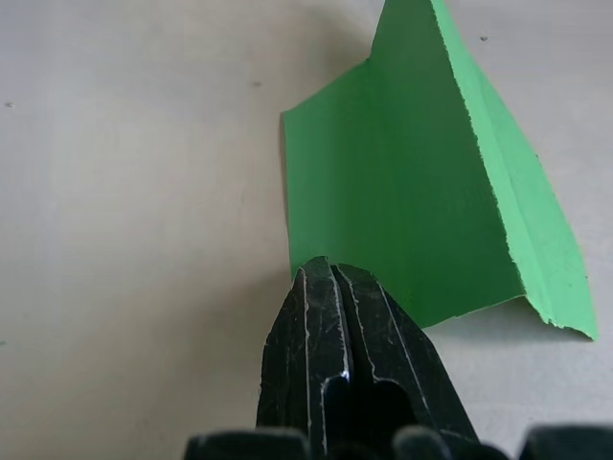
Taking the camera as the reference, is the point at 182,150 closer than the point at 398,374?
No

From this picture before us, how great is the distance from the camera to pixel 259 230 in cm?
11.2

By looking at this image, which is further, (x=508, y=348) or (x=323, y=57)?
(x=323, y=57)

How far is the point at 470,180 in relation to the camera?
0.086 m

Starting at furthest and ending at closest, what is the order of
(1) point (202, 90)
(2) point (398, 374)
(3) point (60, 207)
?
(1) point (202, 90)
(3) point (60, 207)
(2) point (398, 374)

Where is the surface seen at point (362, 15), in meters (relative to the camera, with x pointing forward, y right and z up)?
(0.176, 0.026, 0.100)

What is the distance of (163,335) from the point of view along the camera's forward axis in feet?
0.300

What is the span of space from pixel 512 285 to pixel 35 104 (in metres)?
0.139

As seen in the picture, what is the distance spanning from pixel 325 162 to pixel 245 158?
26mm

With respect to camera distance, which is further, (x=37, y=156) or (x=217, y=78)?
(x=217, y=78)

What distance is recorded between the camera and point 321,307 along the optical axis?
70 millimetres

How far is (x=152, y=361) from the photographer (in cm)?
8.8

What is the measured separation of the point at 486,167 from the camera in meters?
0.084

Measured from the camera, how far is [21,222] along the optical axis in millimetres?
97

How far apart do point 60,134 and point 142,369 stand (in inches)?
2.94

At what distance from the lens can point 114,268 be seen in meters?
0.097

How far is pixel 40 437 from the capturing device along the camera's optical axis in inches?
3.03

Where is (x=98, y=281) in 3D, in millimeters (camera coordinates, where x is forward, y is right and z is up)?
(94, -53, -14)

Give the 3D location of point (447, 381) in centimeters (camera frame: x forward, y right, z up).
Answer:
(6.1, 2.3, -2.5)

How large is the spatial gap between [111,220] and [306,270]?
0.192ft

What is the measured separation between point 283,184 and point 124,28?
0.284 feet

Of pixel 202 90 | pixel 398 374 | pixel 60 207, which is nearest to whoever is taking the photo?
pixel 398 374

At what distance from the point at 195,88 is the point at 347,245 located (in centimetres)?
7.8
